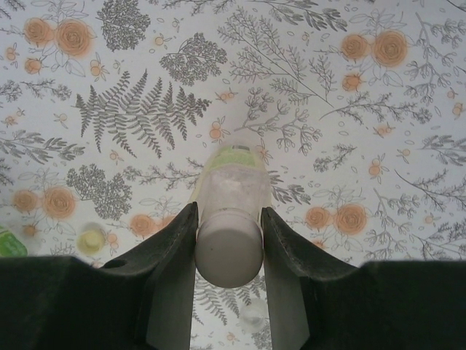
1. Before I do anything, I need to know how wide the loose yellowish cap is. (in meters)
approx. 0.040 m
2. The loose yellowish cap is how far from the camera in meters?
approx. 0.356 m
